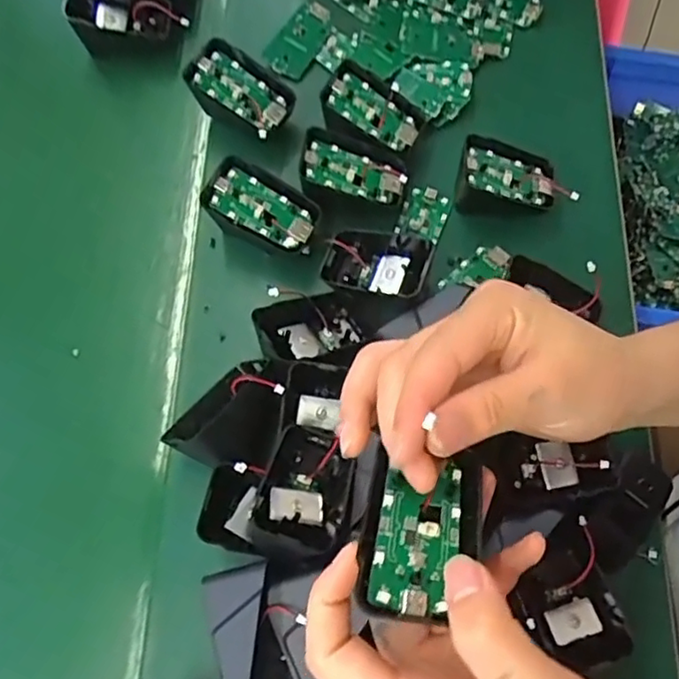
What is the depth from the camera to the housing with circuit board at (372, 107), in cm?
44.2
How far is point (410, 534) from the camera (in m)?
0.23
